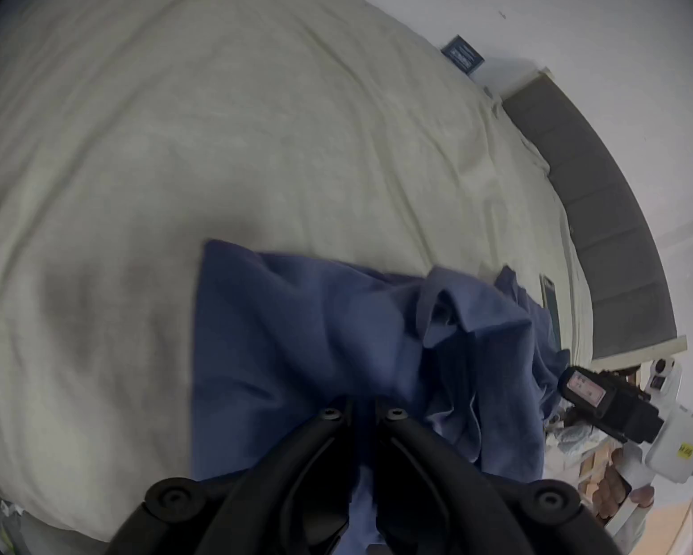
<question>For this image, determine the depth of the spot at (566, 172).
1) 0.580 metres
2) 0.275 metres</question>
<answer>1)</answer>
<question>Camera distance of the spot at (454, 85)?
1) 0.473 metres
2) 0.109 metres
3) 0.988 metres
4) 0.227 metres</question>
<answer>1)</answer>
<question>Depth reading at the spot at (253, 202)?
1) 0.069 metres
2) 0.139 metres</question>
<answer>2)</answer>
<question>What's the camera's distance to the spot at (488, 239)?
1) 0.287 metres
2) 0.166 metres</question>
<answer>1)</answer>
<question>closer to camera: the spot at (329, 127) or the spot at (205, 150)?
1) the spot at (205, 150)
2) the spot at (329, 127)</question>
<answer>1)</answer>
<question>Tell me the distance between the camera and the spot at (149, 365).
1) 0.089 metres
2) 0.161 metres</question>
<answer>1)</answer>
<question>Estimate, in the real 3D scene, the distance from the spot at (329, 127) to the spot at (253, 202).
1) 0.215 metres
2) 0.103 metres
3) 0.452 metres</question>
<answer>2)</answer>
